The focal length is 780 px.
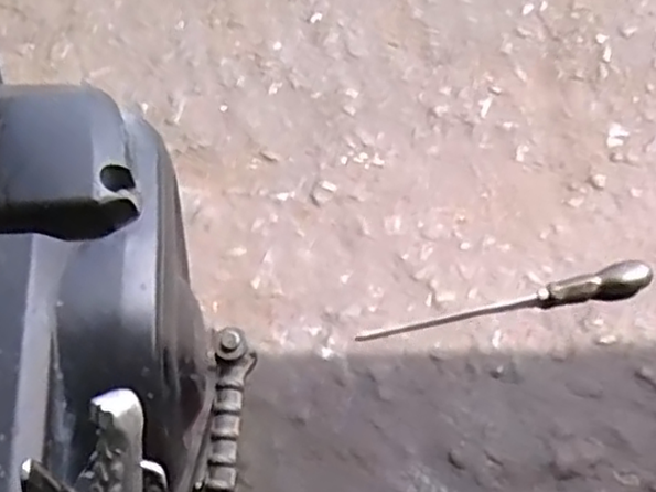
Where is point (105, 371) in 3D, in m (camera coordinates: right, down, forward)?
(-0.107, 0.060, 0.369)

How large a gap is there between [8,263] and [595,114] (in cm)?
74.1

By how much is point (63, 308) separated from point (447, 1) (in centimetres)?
78.4

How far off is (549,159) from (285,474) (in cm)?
46.1

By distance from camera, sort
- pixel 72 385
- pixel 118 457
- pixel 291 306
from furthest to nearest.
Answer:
pixel 291 306, pixel 72 385, pixel 118 457

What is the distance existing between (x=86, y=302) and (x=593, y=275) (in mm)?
572

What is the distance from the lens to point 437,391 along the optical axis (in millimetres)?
761

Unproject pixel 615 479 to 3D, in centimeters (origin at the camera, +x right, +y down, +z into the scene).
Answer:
(25.8, 20.9, 70.7)

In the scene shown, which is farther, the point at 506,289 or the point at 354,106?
the point at 354,106

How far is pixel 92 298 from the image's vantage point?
0.38m

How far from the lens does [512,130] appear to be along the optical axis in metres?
0.91

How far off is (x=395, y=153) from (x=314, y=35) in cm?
20.4

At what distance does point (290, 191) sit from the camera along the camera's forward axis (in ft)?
2.86

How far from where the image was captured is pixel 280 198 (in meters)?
0.87

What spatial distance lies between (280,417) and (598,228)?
15.67 inches

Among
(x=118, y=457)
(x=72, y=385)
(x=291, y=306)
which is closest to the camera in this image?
(x=118, y=457)

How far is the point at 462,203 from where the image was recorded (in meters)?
0.87

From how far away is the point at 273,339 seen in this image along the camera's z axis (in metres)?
0.79

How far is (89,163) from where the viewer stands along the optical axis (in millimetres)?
399

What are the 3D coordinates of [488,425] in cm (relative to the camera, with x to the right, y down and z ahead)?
(15.1, 16.9, 73.7)

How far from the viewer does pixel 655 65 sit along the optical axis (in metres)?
0.96

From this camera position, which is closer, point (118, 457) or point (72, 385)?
point (118, 457)

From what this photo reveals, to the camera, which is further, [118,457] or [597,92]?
[597,92]
